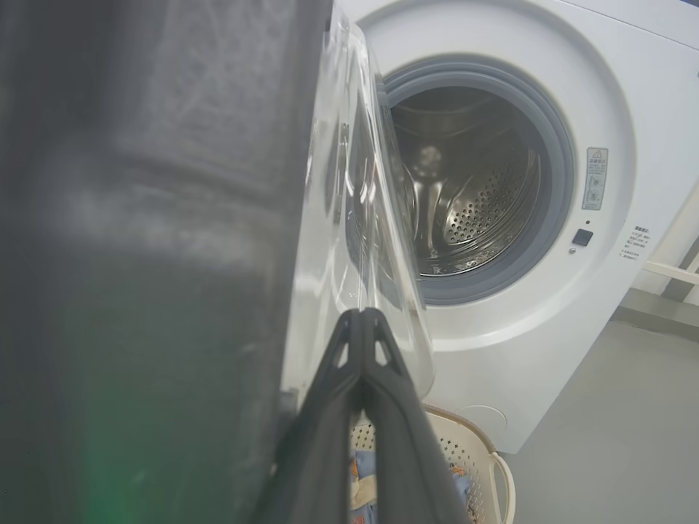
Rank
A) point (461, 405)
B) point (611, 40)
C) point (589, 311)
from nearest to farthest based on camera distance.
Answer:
1. point (611, 40)
2. point (589, 311)
3. point (461, 405)

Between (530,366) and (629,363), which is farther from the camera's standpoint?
(629,363)

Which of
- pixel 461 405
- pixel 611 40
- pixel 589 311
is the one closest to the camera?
pixel 611 40

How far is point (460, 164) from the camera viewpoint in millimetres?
473

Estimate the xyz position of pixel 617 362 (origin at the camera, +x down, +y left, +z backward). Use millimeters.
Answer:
(291, -773, -990)

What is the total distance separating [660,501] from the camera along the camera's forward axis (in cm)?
62.6

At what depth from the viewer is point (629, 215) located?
0.424 meters

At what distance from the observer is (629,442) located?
74.4 cm

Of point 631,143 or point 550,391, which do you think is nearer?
point 631,143

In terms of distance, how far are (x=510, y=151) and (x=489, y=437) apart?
1.656 ft

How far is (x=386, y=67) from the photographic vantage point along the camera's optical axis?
0.405m

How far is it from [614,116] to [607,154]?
4.5cm

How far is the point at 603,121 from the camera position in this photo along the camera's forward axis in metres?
0.391

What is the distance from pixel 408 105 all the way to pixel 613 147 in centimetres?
25.0

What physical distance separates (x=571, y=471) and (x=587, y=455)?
72 millimetres

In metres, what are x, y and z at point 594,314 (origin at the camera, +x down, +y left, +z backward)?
(0.077, -0.352, -0.495)

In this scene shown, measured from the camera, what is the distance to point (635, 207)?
41.8 centimetres

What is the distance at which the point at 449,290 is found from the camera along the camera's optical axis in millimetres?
534

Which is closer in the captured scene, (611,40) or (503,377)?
(611,40)

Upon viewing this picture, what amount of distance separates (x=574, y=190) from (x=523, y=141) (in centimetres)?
9.5

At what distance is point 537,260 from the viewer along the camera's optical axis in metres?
0.488

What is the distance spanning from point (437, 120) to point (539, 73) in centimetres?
12.3

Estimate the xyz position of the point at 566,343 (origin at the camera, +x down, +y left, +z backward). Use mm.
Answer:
(123, -327, -525)
